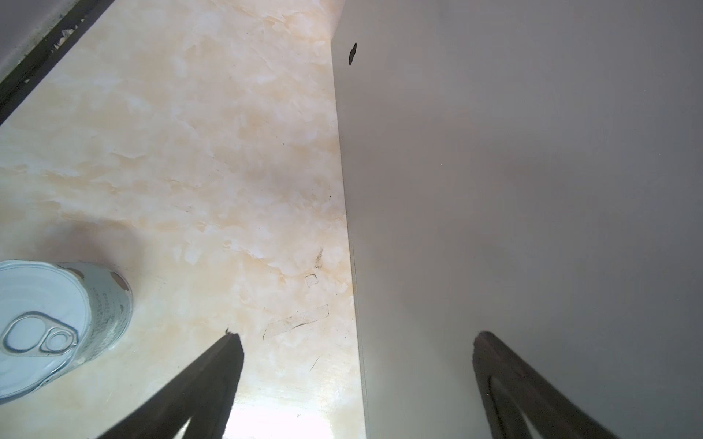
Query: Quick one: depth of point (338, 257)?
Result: 286 mm
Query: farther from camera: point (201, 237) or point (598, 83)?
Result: Point (201, 237)
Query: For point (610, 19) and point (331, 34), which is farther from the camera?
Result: Point (331, 34)
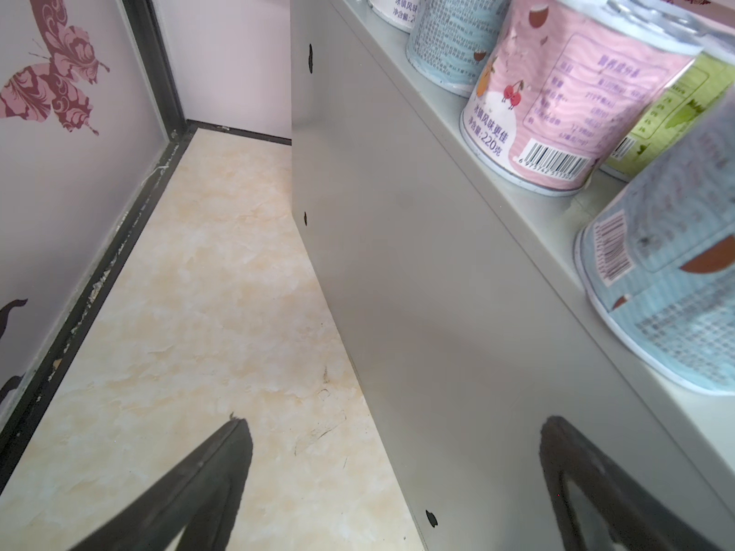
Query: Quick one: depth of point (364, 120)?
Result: 232 mm
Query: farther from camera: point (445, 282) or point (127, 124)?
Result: Point (127, 124)
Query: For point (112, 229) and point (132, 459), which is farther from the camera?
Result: Point (112, 229)
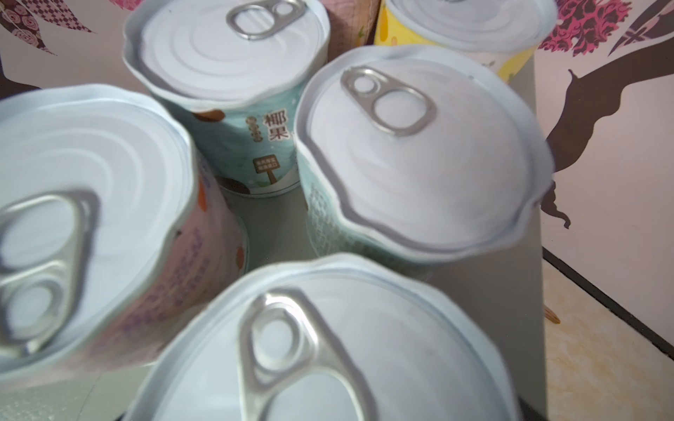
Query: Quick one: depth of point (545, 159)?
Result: 68 mm
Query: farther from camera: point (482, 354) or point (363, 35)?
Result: Point (363, 35)
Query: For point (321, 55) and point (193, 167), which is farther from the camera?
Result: Point (321, 55)
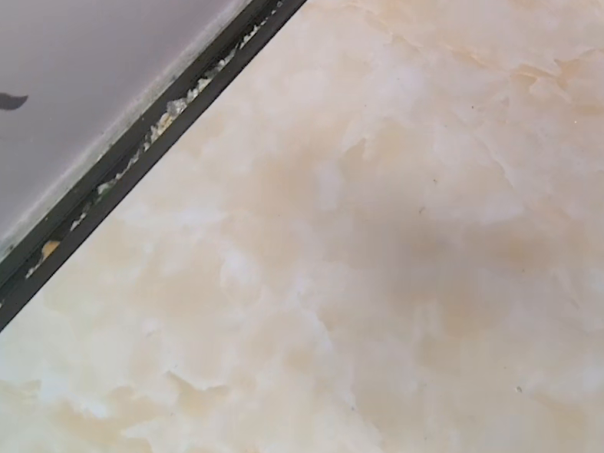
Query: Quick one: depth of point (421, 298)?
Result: 237 mm
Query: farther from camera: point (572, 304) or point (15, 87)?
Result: Point (15, 87)
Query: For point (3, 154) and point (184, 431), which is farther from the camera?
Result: Point (3, 154)
